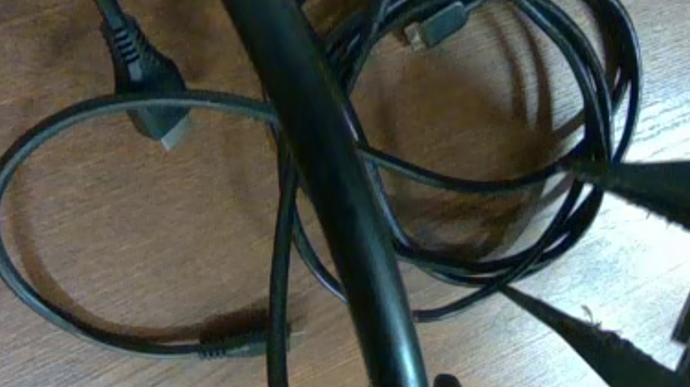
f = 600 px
What is the range offset of the point at column 164, row 189 behind the point at column 386, row 312?
A. 7.1 inches B. 3.4 inches
A. 7.1 inches
What is the range offset of the point at column 615, row 358 behind the point at column 296, row 90?
A. 27.7 inches B. 9.5 inches C. 5.6 inches D. 16.3 inches
C. 5.6 inches
What is the range offset of the point at column 70, row 305 behind the point at column 322, row 109?
A. 1.9 inches B. 7.5 inches C. 3.8 inches D. 14.8 inches
B. 7.5 inches
The point at column 645, row 221 is how far from the camera?
A. 12.3 inches B. 6.4 inches
A. 12.3 inches
Please estimate how far the point at column 164, row 189 lies from the point at column 296, row 90.
A. 2.0 inches B. 7.7 inches C. 3.9 inches
B. 7.7 inches
